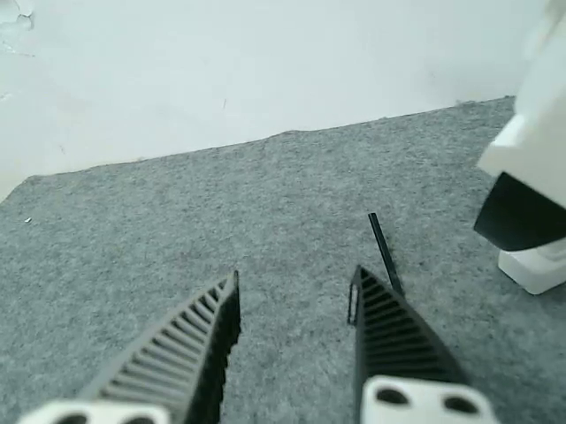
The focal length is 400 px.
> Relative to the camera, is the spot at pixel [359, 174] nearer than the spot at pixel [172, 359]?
no
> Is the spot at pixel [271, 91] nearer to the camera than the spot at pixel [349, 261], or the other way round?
the spot at pixel [349, 261]
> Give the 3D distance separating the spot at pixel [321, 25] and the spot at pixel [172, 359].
~38.1 cm
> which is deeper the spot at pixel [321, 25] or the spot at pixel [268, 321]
the spot at pixel [321, 25]
